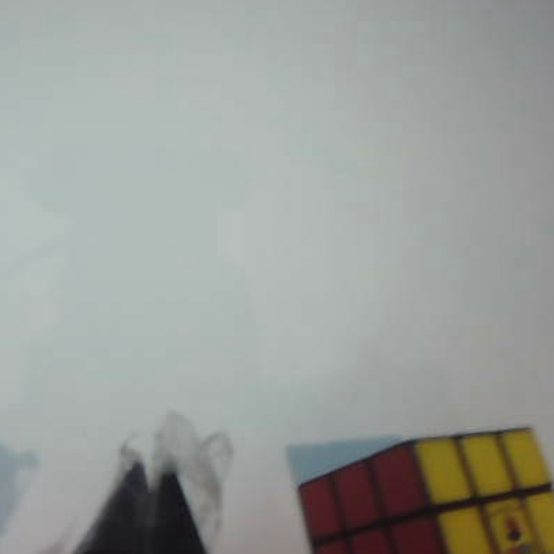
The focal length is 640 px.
how far do the fingers have to go forward to get to the cube near (463,502)
Answer: roughly 5.9cm
gripper has to go left to reach the cube near (463,502)?
Answer: no
